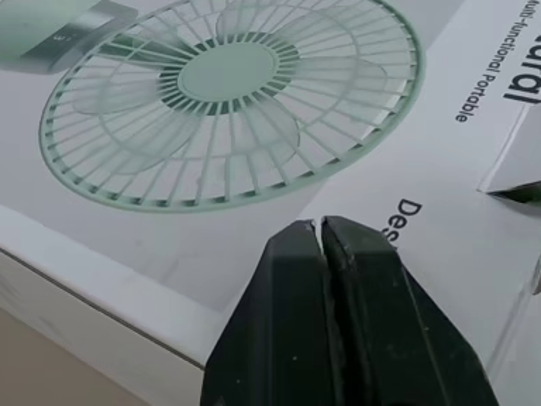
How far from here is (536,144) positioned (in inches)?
4.39

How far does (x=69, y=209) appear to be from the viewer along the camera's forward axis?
126 millimetres

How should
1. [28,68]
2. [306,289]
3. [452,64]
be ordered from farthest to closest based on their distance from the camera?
1. [28,68]
2. [452,64]
3. [306,289]

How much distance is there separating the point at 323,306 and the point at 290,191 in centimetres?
4.9

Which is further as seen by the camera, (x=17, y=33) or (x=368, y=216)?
(x=17, y=33)

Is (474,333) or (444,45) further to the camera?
(444,45)

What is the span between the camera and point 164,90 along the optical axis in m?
0.153

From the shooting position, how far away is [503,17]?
0.490ft

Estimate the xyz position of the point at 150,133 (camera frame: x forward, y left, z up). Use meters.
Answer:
(0.141, 0.030, 0.017)

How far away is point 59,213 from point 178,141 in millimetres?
32

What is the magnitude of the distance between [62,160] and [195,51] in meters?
0.051

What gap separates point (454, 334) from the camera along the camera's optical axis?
0.070 m

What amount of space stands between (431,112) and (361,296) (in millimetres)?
70

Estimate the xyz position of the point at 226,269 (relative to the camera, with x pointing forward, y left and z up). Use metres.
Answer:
(0.106, 0.008, -0.013)

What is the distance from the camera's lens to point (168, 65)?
0.162 m

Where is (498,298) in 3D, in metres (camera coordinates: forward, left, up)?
(0.095, -0.039, -0.016)

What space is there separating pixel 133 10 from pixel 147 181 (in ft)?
0.299

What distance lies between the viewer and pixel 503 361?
0.088m

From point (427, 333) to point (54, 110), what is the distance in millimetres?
127

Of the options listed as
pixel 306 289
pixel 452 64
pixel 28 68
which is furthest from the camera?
pixel 28 68

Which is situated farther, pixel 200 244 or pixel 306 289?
pixel 200 244

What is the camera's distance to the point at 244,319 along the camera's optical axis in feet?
0.235

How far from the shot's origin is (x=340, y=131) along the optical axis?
0.128 m
